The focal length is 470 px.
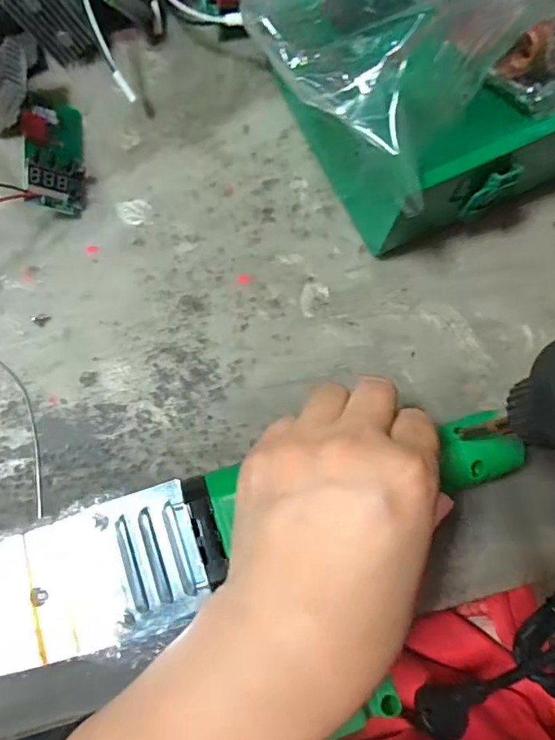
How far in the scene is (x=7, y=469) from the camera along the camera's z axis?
0.245m

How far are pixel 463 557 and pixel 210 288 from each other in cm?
20.1

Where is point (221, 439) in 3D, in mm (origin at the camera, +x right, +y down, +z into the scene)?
(-31, 39, 256)

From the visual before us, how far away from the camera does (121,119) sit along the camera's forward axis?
0.311 m

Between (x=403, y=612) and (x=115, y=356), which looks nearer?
(x=403, y=612)

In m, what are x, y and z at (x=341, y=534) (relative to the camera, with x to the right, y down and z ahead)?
(0.021, 0.055, 0.153)

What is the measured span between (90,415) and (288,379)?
0.113m

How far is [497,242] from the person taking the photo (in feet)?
0.969

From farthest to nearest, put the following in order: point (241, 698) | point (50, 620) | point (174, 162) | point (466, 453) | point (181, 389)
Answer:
point (174, 162) > point (181, 389) > point (466, 453) > point (50, 620) > point (241, 698)

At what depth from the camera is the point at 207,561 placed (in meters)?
0.189

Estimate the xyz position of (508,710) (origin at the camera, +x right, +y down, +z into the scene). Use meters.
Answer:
(0.164, 0.243, 0.329)

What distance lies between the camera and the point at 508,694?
34.7 cm

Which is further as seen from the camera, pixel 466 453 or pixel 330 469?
pixel 466 453

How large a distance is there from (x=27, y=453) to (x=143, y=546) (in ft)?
0.319

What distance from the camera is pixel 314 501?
160mm

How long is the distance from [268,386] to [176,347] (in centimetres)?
5.8

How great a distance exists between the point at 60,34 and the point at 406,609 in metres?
0.369

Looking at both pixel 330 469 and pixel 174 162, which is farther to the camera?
pixel 174 162

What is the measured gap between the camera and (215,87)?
32.2 cm

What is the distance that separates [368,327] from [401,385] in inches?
1.50

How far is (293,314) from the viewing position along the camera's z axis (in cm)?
27.7

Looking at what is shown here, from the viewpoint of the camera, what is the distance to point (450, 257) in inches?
11.55

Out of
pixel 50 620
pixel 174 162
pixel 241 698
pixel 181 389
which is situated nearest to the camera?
pixel 241 698
